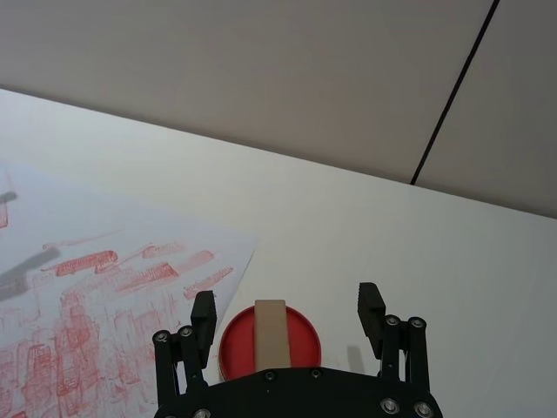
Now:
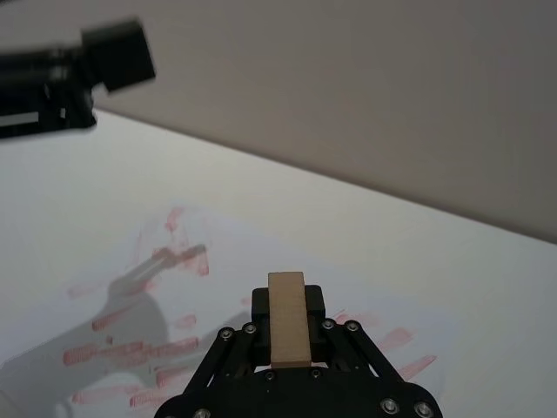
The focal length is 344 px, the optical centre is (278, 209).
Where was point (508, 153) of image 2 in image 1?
[298, 94]
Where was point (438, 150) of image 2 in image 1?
[245, 95]
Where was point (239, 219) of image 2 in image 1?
[54, 172]
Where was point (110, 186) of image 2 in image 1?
out of view
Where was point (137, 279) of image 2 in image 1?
out of view
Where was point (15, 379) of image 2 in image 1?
out of view
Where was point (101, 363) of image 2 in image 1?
out of view
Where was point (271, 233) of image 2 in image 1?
[87, 182]
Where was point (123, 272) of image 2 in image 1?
out of view
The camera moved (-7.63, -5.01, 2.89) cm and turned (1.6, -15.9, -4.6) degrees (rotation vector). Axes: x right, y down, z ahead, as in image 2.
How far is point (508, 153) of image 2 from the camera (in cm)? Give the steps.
Same point in image 1: (298, 94)
Lens distortion: small
With the camera's turn undone = (298, 94) rotated by (-1.6, 15.9, 4.6) degrees = (407, 104)
Parallax in x = 407 - 508 = -101 px
Pixels from centre = 407 - 278 = 129 px
Depth = (focal length * move right - pixels from centre * move ahead) / parallax = (344 * (-7.63) - 129 * 2.89) / (-101) = (-2624.72 - 372.81) / (-101) = -2997.53 / (-101) = 29.7 cm
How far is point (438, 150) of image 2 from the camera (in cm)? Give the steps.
Same point in image 1: (245, 95)
Lens distortion: small
With the camera's turn undone = (245, 95) rotated by (-1.6, 15.9, 4.6) degrees = (350, 105)
Parallax in x = 350 - 438 = -88 px
Pixels from centre = 350 - 278 = 72 px
Depth = (focal length * move right - pixels from centre * move ahead) / parallax = (344 * (-7.63) - 72 * 2.89) / (-88) = (-2624.72 - 208.08) / (-88) = -2832.8 / (-88) = 32.2 cm
